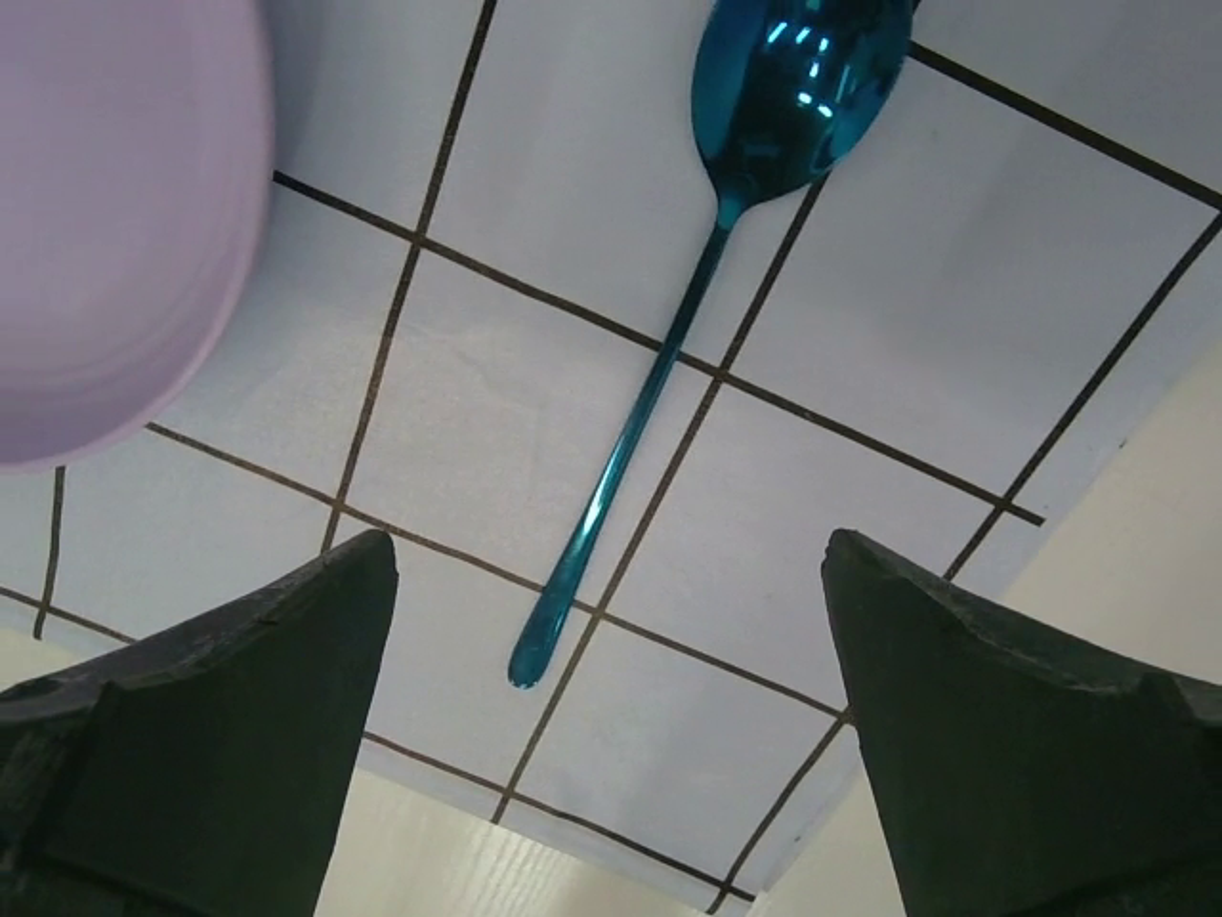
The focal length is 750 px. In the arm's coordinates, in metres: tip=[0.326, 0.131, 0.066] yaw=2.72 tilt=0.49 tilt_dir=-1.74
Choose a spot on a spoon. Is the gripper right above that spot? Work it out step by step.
Spoon: pixel (795, 75)
Going straight down, the gripper lands at: (634, 439)
Offset right in the image: about 0.032 m
Offset up in the image: about 0.085 m
Image right, in the arm's axes = (cos(yaw), sin(yaw)) = (cos(2.72), sin(2.72)) = (-0.912, 0.409)
Image up, in the arm's axes = (-sin(yaw), cos(yaw)) = (-0.409, -0.912)
Move = offset right * image right + offset up * image up = 0.032 * (-0.912, 0.409) + 0.085 * (-0.409, -0.912) = (-0.064, -0.064) m
New position = tip + move = (0.326, 0.131) + (-0.064, -0.064) = (0.262, 0.067) m
Length of the move = sqrt((-0.064)^2 + (-0.064)^2) = 0.091 m
Lined up (within 0.02 m)? 0.091 >= 0.02, so no
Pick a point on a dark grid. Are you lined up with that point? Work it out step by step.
Dark grid: pixel (417, 239)
Going straight down, the gripper lands at: (634, 439)
Offset right in the image: about -0.055 m
Offset up in the image: about 0.050 m
Image right, in the arm's axes = (cos(yaw), sin(yaw)) = (cos(2.72), sin(2.72)) = (-0.912, 0.409)
Image up, in the arm's axes = (-sin(yaw), cos(yaw)) = (-0.409, -0.912)
Move = offset right * image right + offset up * image up = -0.055 * (-0.912, 0.409) + 0.050 * (-0.409, -0.912) = (0.030, -0.068) m
New position = tip + move = (0.326, 0.131) + (0.030, -0.068) = (0.356, 0.063) m
Length of the move = sqrt(0.030^2 + (-0.068)^2) = 0.074 m
Lined up (within 0.02 m)? 0.074 >= 0.02, so no
